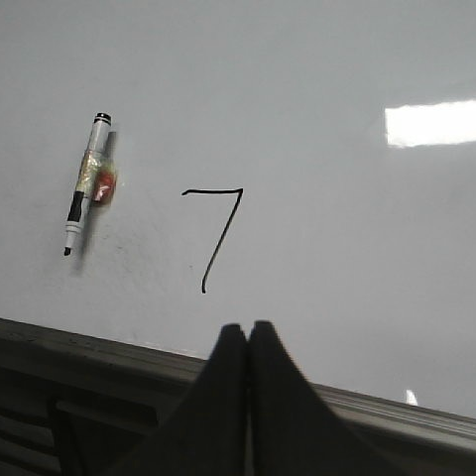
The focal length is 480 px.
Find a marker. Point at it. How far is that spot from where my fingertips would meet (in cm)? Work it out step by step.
Where the fingertips would meet: at (249, 359), depth: about 11.7 cm
Marker: at (94, 154), depth: about 44.4 cm
Forward = object depth - fingertip depth = 44.4 - 11.7 = 32.7 cm
Right of the fingertips: about -13.9 cm
Down from the fingertips: about -9.9 cm
Total distance = sqrt(forward^2 + right^2 + down^2) = sqrt(32.7^2 + (-13.9)^2 + (-9.9)^2) = 36.9 cm
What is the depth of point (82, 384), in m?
0.474
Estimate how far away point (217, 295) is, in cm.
37.5
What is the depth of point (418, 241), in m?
0.325
